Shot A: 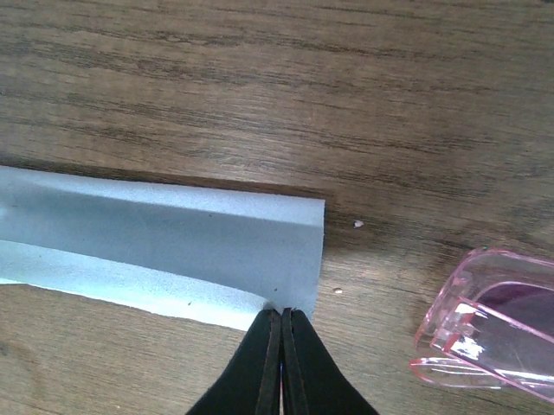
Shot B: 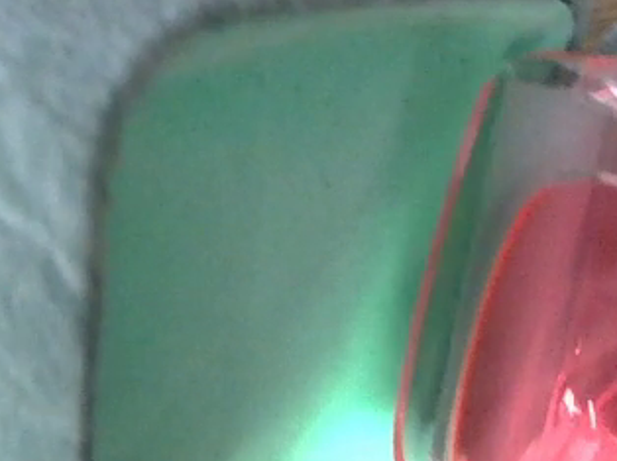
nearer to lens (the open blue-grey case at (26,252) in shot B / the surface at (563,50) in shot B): The open blue-grey case at (26,252) in shot B
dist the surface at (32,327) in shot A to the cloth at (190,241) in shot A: 11.3 cm
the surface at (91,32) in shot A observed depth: 9.8 cm
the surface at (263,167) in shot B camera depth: 6.9 cm
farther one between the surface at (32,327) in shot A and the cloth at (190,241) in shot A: The surface at (32,327) in shot A
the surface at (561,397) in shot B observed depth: 10.0 cm
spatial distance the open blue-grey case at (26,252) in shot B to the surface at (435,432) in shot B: 8.8 cm
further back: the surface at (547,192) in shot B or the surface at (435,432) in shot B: The surface at (435,432) in shot B
